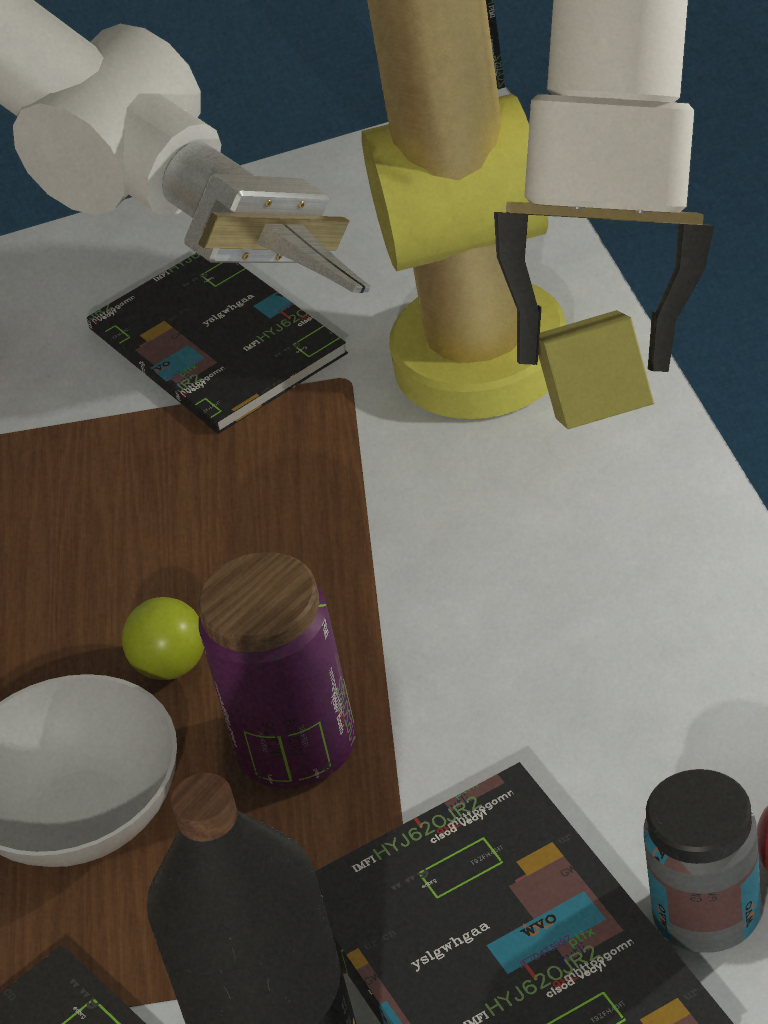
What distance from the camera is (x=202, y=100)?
3.70 metres

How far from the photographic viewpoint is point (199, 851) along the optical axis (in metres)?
1.18

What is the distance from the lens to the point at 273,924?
3.922 feet

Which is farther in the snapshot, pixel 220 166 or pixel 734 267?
pixel 734 267

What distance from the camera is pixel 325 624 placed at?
1.50 m

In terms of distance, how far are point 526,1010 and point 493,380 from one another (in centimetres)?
54.4

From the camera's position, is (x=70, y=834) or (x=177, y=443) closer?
(x=70, y=834)

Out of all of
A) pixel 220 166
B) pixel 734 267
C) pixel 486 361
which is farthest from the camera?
pixel 734 267

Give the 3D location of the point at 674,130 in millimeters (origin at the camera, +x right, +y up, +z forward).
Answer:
(154, 202, 1274)

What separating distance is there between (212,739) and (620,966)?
0.34m

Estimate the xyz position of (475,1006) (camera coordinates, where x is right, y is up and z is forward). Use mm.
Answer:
(53, -288, 1401)

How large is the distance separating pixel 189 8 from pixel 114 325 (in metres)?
2.08

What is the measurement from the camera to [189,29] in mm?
3845

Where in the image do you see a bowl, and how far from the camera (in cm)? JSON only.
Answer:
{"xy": [80, 768], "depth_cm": 160.5}

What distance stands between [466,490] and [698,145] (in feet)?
5.91

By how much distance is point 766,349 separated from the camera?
3101mm

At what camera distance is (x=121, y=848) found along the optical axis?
1557 millimetres

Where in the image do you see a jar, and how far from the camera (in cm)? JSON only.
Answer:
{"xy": [276, 669], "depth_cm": 148.5}

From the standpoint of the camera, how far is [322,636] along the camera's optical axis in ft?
4.92
